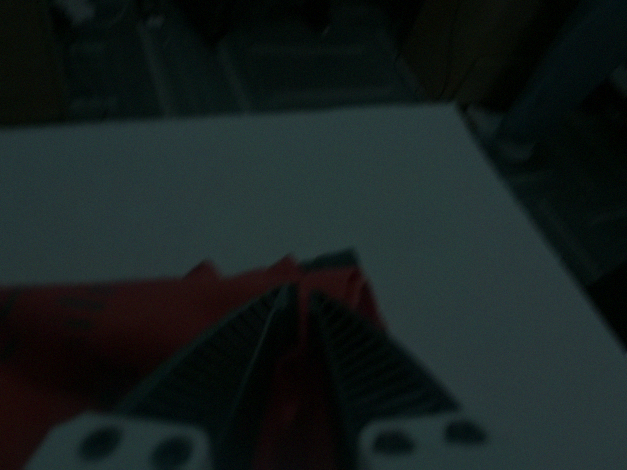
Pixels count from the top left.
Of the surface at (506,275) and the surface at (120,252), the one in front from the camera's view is the surface at (120,252).
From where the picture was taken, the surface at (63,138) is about 275 mm away.
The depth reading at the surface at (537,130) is 1488 mm.
